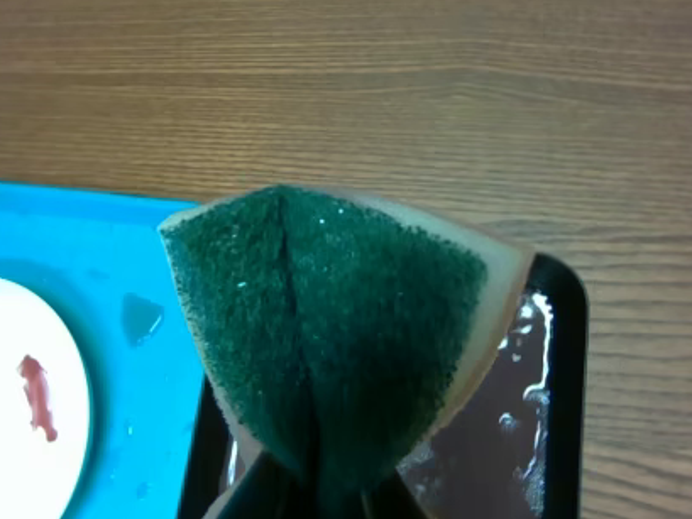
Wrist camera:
In terms of distance to the camera, which is greater: pixel column 642, row 494 or pixel column 315, row 154?
Answer: pixel column 315, row 154
What's the depth to pixel column 39, row 357?
Answer: 0.332 m
Give the depth of pixel column 516, row 467 relative to the camera.
Answer: 0.288 m
